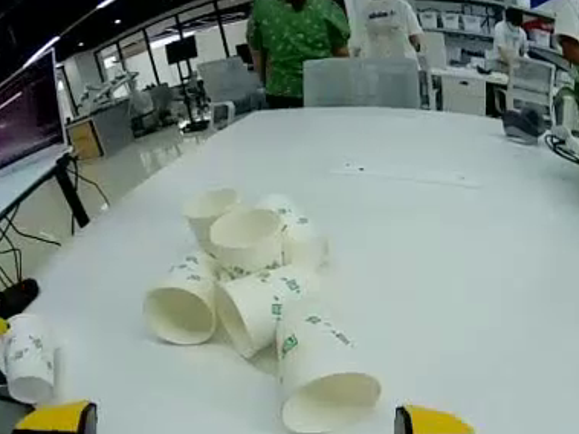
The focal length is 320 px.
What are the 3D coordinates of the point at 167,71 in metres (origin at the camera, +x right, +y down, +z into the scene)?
(-1.888, -2.433, 4.579)

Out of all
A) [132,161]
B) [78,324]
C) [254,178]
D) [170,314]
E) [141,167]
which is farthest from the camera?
[132,161]

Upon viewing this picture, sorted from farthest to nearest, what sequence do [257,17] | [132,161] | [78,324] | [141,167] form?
1. [132,161]
2. [141,167]
3. [257,17]
4. [78,324]

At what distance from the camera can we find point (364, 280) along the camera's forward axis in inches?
13.77

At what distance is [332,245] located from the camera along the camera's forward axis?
0.414 meters

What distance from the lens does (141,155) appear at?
3508mm

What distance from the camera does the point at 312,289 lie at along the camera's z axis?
0.282 meters

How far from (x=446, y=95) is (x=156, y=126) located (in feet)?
12.940

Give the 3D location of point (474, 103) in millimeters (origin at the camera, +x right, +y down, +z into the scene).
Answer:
(1533, -950, 2204)

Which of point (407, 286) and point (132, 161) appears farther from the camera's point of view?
point (132, 161)

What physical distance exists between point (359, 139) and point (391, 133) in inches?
3.97

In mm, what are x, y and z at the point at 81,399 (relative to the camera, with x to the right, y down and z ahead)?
(-202, 180, 231)

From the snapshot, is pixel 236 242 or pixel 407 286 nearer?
pixel 236 242

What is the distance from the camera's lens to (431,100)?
229.2 centimetres

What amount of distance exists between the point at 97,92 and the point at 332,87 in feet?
14.798

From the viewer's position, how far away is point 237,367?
0.266 meters

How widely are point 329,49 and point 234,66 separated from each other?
3.468ft

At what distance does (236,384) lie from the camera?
25.1 cm

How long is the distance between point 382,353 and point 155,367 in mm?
218

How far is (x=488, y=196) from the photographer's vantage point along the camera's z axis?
1.578 ft

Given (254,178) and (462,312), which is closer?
(462,312)

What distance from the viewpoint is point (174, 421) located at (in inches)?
8.59

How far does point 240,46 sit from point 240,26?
0.786 m
